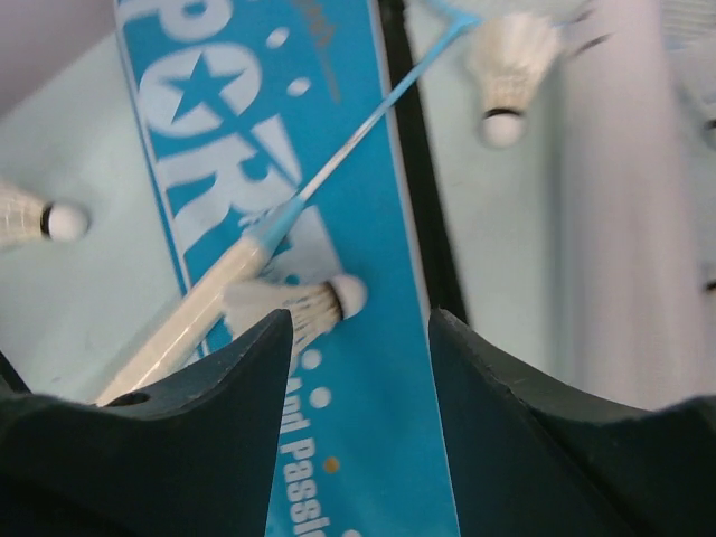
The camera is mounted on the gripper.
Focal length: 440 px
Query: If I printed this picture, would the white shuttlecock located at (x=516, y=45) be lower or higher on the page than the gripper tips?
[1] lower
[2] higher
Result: [2] higher
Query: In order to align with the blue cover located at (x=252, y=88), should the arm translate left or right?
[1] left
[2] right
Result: [1] left
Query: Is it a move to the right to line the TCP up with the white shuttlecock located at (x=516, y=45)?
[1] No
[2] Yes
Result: [2] Yes
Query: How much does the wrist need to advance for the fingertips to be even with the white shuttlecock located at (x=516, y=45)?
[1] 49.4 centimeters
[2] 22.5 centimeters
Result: [2] 22.5 centimeters
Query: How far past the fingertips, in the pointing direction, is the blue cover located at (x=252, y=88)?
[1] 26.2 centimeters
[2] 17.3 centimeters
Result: [1] 26.2 centimeters
